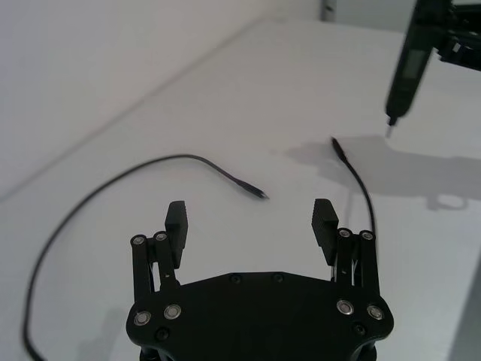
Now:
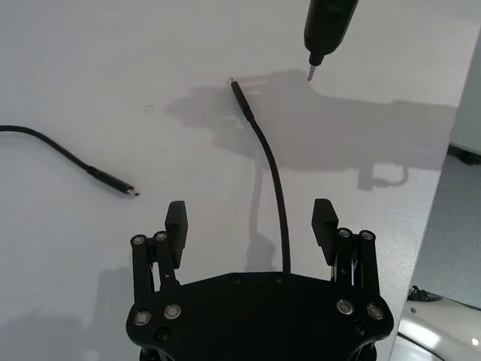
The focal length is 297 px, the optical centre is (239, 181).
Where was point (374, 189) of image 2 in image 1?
[440, 211]
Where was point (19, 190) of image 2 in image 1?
[194, 190]
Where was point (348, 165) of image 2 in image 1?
[418, 195]
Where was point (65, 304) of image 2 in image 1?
[220, 255]
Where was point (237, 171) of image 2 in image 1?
[334, 192]
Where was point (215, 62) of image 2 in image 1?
[319, 128]
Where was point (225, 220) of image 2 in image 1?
hidden
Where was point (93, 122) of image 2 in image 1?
[240, 157]
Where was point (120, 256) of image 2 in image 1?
[255, 233]
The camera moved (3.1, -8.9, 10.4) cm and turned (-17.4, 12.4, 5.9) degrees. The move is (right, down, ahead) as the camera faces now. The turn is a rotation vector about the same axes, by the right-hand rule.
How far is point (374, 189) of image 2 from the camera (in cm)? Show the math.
Match in image 1: (440, 211)
Lens distortion: small
Without the rotation = (440, 211) rotated by (17.4, -12.4, -5.9) degrees = (358, 105)
Shift in y = 105 - 189 = -84 px
Pixels from centre = 105 - 181 = -76 px
Depth = (focal length * move down - pixels from centre * move ahead) / shift = (297 * (-8.9) - (-76) * 10.4) / (-84) = (-2643.3 - (-790.4)) / (-84) = -1852.9 / (-84) = 22.1 cm
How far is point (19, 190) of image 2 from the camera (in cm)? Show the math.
Match in image 1: (194, 190)
Lens distortion: small
Without the rotation = (194, 190) rotated by (17.4, -12.4, -5.9) degrees = (118, 104)
Shift in x = 118 - 19 = 99 px
Pixels from centre = 118 - 239 = -121 px
Depth = (focal length * move right - pixels from centre * move ahead) / shift = (297 * 3.1 - (-121) * 10.4) / 99 = (920.7 - (-1258.4)) / 99 = 2179.1 / 99 = 22.0 cm
